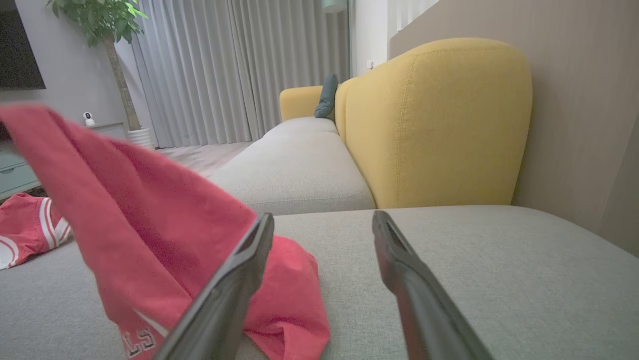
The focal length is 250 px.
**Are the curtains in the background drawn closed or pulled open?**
The curtains are drawn closed.

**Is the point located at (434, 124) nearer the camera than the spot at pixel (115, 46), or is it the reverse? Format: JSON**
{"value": "point located at (434, 124)"}

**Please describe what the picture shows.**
The picture shows the two fingers of a gripper above a grey sofa seat in a living room, with red fabric on the left and yellow sofa cushioning behind.

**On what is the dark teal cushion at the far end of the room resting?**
On the sofa

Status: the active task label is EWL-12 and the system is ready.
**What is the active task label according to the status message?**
The active task label is EWL-12.

